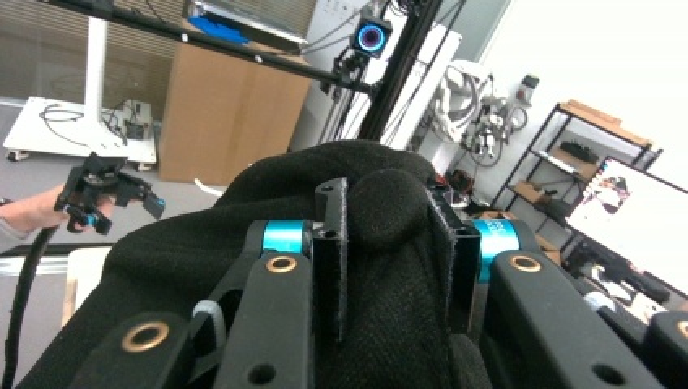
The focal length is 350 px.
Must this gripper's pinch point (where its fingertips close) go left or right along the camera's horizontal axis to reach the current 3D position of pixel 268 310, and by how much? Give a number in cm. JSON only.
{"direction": "left", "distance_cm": 2.1}

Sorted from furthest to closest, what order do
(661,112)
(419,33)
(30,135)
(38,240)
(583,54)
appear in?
(583,54)
(661,112)
(30,135)
(419,33)
(38,240)

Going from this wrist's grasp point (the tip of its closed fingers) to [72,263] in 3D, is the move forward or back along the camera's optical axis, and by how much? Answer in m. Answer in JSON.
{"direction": "forward", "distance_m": 0.595}

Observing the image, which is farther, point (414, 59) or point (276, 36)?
point (276, 36)

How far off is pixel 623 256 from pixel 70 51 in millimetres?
3212

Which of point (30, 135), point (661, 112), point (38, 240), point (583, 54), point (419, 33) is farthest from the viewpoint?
point (583, 54)

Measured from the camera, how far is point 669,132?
2524 millimetres

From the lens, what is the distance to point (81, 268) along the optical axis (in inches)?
27.65

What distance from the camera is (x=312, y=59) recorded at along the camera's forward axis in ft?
8.20

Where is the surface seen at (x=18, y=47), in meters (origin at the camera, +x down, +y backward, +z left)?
(-0.865, -2.077, 1.920)

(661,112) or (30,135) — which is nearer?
(30,135)

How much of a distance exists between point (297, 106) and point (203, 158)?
0.65m

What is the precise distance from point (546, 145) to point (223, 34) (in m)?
2.77

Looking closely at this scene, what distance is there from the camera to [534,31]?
3266 mm

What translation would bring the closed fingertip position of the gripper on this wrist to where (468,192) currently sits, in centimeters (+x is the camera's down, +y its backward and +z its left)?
(-2.5, -340.0, -123.0)

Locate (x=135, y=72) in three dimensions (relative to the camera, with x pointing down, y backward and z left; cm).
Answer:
(-82.7, -237.5, 141.1)

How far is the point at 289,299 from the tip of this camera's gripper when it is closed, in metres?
0.06

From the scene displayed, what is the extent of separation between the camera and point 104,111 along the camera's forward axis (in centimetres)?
232.1

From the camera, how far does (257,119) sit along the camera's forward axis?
211.3cm

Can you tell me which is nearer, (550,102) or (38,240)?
(38,240)

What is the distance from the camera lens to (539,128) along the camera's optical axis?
310.5 centimetres

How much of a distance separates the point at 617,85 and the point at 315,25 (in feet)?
7.92

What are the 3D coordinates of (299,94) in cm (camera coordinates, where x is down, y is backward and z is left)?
(-60.3, -214.4, 26.9)

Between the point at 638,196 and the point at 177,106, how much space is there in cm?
222.9

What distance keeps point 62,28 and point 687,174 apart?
419.1cm

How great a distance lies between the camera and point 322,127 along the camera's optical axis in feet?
8.05

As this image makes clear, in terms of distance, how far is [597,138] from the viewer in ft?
9.31
